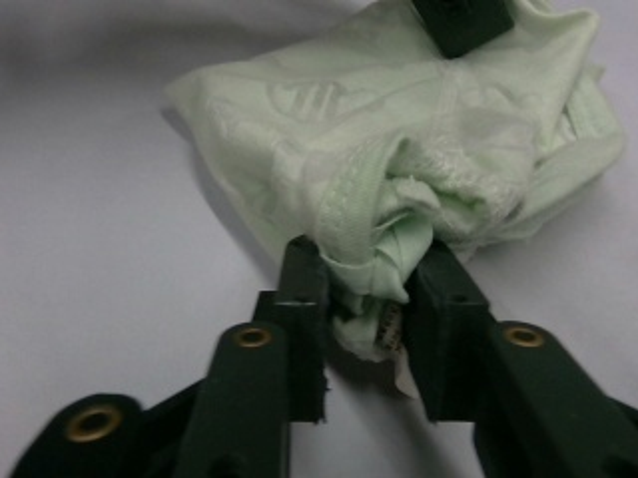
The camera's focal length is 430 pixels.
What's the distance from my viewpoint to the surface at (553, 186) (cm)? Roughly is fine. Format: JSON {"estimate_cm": 9}
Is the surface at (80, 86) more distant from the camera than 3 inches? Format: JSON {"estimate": true}
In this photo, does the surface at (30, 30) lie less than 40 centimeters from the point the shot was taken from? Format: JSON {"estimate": true}
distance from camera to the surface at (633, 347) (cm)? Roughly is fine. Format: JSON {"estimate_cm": 11}
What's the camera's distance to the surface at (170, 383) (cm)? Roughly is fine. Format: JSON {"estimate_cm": 10}
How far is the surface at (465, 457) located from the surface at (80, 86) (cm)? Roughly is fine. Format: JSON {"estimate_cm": 17}
